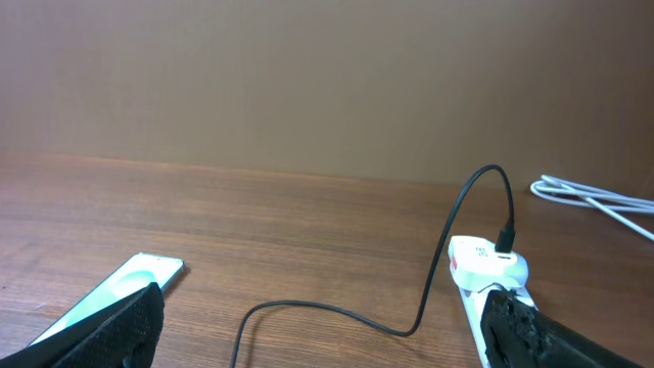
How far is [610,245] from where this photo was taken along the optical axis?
1.515 ft

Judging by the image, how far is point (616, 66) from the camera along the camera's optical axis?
514 millimetres

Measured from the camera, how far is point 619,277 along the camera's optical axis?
0.401 meters

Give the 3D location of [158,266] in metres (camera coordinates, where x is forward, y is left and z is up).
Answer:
(0.377, 0.189, -0.095)

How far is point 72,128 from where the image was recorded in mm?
674

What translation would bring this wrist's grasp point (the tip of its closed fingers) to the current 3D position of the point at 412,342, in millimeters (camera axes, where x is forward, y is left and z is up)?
(211, -82, -113)

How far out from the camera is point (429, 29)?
0.523 m

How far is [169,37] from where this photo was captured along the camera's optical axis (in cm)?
57.5

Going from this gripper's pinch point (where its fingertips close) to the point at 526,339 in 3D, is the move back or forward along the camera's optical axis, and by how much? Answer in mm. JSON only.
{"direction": "back", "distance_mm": 20}

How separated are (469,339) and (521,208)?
32.9 cm

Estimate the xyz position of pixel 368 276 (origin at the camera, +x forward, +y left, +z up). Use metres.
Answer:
(0.387, -0.052, -0.109)

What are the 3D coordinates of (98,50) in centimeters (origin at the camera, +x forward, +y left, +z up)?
(59.9, 41.1, 24.2)

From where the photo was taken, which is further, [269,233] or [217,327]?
[269,233]

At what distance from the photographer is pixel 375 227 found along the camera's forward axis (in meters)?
0.483

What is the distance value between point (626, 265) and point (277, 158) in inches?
21.78

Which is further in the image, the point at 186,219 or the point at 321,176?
the point at 321,176

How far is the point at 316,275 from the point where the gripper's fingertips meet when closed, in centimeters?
30.1

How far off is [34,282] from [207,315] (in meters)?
0.206

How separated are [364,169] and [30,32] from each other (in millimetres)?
662

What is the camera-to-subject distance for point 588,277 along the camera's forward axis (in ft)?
1.308

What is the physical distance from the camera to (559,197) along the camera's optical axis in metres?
0.586

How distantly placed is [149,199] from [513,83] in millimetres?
625

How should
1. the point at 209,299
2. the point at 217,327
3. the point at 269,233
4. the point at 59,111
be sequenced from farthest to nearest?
the point at 59,111 > the point at 269,233 > the point at 209,299 > the point at 217,327

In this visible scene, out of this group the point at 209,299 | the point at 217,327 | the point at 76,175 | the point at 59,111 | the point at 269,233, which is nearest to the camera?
the point at 217,327

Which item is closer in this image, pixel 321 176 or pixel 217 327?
pixel 217 327

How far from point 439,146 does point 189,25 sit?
48.6cm

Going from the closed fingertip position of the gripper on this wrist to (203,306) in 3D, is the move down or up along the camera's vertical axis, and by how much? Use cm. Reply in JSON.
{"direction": "down", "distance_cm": 9.1}
